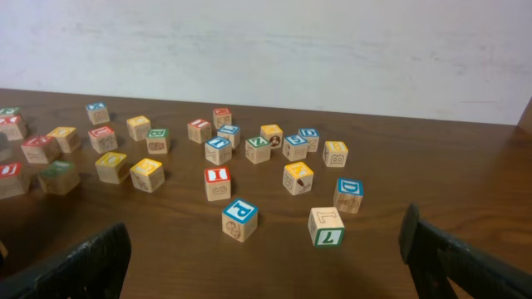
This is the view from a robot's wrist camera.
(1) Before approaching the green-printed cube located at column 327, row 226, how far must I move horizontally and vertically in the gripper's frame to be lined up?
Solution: Move the gripper 0.066 m right and 0.121 m down.
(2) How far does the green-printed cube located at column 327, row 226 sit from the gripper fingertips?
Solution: 0.205 m away.
